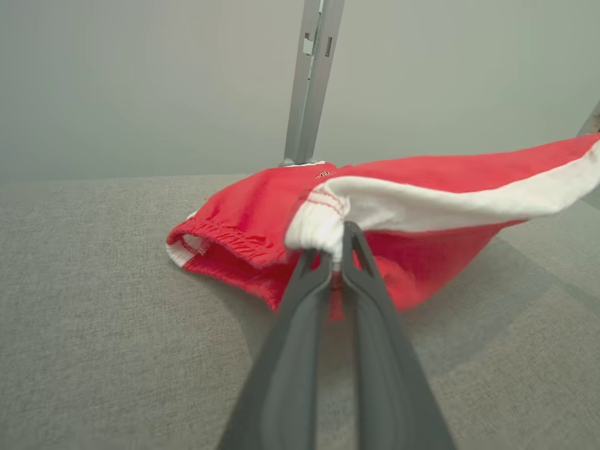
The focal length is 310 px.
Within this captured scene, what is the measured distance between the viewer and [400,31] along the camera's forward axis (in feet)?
2.023

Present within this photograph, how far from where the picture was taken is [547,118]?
92.7 centimetres

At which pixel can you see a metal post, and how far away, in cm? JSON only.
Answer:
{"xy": [310, 80], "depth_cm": 62.5}

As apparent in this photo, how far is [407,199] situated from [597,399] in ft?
0.815

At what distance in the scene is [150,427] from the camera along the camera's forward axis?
156mm

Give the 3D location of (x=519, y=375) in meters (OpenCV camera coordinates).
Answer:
(0.157, 0.109, 0.205)

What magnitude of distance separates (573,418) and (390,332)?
0.233 meters

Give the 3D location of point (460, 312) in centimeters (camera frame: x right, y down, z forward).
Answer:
(13.2, 7.2, 24.3)

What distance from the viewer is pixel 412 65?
2.204 ft

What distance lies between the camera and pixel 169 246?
0.248 meters

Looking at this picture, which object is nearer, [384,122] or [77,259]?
[77,259]

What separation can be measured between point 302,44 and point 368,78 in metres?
0.173

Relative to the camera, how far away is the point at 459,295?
257mm

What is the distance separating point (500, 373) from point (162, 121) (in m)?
0.615

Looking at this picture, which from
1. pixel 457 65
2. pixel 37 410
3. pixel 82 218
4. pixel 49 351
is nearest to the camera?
pixel 37 410

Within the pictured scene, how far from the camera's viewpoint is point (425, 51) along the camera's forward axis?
662mm

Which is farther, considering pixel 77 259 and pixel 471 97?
pixel 471 97

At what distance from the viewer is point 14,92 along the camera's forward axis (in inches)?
18.74
